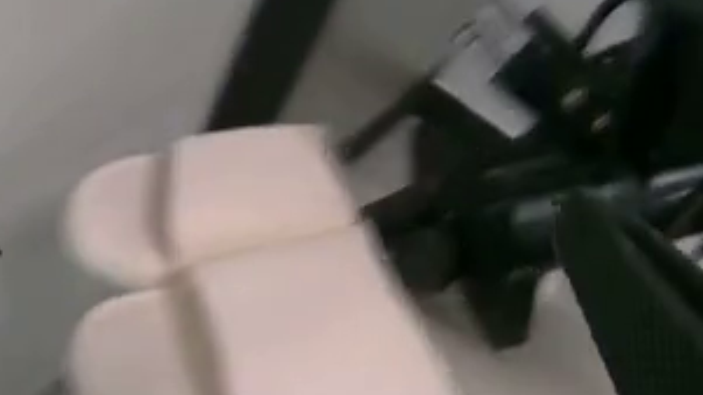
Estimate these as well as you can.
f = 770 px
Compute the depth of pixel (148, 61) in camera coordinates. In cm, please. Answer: approximately 49.5 cm
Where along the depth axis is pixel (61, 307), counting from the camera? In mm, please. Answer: approximately 556 mm
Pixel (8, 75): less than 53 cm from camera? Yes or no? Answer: yes
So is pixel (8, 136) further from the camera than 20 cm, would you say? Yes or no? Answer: yes
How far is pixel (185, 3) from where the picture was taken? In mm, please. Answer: approximately 508 mm
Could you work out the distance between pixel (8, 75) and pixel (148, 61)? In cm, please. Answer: approximately 14.1 cm
